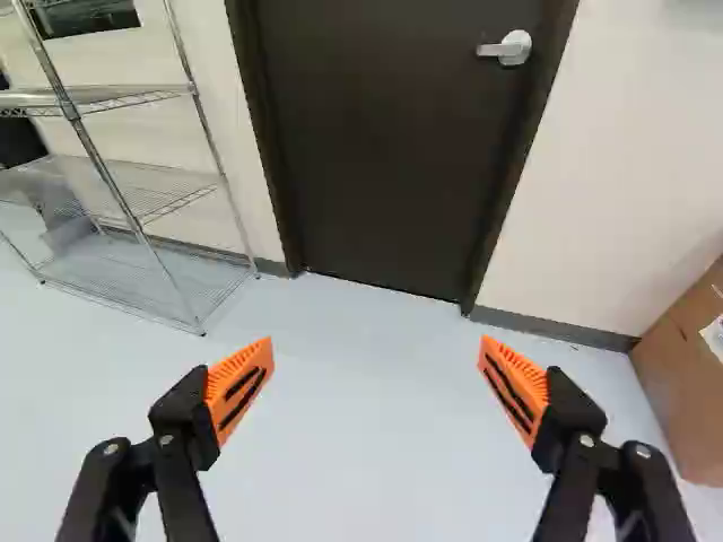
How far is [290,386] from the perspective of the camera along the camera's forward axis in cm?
101.7

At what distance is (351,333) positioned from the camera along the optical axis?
1217 mm

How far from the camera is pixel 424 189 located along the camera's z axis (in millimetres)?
1067

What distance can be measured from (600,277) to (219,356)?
5.045ft

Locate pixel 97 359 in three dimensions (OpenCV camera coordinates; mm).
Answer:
(-1124, 315, 1086)

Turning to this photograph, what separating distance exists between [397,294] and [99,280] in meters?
1.626

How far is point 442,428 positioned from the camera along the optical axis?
921mm

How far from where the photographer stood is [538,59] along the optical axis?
2.370ft

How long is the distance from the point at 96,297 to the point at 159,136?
877 millimetres

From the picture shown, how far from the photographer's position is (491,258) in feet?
3.609

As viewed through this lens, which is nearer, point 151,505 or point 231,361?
point 231,361

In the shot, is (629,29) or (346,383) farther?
(346,383)

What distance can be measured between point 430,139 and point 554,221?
52.2cm

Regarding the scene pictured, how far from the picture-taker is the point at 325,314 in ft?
4.279

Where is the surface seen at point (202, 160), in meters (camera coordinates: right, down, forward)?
(-0.746, -0.544, 1.188)

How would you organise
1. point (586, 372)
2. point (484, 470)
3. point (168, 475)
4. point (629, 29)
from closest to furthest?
point (168, 475) → point (629, 29) → point (484, 470) → point (586, 372)

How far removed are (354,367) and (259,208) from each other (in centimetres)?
86.0

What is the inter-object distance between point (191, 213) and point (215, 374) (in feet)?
5.265

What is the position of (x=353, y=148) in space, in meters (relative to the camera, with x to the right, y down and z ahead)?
(-0.069, -0.527, 1.048)

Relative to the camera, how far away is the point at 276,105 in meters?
1.025

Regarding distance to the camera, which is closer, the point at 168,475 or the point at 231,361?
the point at 168,475

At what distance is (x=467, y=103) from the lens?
85.2 cm

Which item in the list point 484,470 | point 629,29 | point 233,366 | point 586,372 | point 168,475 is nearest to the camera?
point 168,475
